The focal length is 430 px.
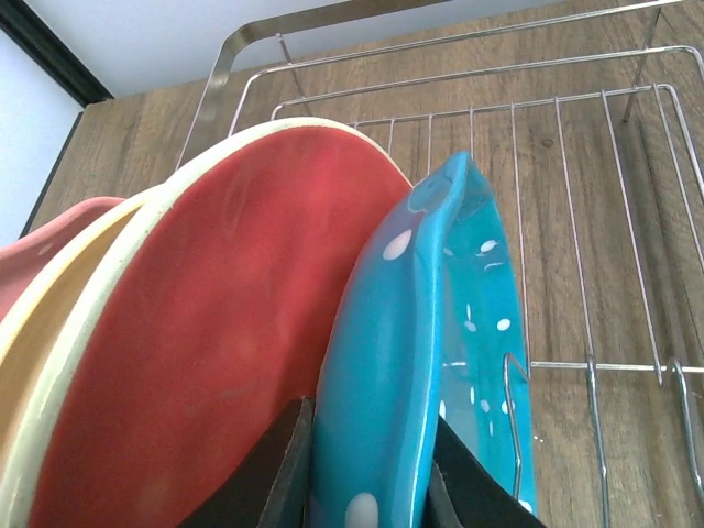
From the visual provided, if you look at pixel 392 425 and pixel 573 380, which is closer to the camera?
pixel 392 425

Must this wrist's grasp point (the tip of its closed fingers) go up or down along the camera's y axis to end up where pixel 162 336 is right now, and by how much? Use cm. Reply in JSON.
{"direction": "up", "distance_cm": 2.3}

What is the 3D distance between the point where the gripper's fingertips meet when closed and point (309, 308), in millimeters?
42

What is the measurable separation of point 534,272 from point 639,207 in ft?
0.268

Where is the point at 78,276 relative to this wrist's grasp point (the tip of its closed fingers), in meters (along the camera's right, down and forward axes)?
(-0.068, -0.033, 0.008)

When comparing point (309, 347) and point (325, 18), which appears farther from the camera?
point (325, 18)

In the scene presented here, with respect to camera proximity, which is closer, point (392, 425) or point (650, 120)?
point (392, 425)

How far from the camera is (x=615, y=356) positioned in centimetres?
24.3

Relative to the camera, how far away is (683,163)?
0.931 feet

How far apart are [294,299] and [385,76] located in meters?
0.340

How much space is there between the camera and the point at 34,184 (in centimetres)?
49.7

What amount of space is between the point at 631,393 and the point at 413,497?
22.3 centimetres

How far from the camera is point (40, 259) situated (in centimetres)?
14.0

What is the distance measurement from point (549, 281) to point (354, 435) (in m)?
0.236

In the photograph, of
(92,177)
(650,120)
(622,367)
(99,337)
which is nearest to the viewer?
(99,337)

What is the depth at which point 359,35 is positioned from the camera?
1.460 ft

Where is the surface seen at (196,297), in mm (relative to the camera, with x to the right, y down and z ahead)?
(-31, 6, 83)

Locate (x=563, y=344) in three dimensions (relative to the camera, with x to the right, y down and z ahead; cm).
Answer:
(12.3, 4.6, 25.4)

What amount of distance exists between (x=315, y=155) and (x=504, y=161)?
24.0 centimetres

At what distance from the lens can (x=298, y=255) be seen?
0.124 m

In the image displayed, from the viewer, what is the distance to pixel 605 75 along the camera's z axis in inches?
13.13

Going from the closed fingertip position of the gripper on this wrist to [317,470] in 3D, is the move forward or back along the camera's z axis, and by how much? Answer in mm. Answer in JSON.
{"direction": "back", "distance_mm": 17}

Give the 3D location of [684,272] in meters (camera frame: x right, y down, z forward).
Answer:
(0.195, 0.003, 0.253)

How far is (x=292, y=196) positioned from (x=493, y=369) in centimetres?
14.4

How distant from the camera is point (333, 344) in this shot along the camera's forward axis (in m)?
0.091

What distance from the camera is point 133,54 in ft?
1.740

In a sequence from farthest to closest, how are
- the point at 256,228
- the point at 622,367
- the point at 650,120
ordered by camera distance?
1. the point at 650,120
2. the point at 622,367
3. the point at 256,228
